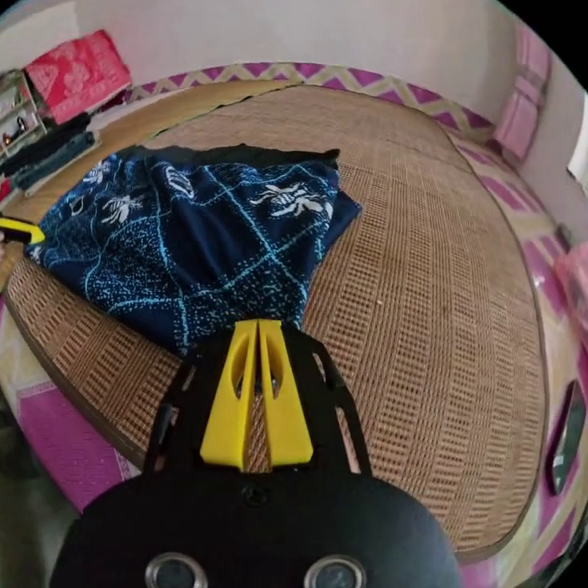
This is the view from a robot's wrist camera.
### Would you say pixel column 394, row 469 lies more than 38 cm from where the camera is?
no

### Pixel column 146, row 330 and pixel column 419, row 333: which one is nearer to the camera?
pixel column 146, row 330

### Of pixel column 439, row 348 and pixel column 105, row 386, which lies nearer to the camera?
pixel column 105, row 386

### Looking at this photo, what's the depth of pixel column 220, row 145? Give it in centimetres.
60.8 cm

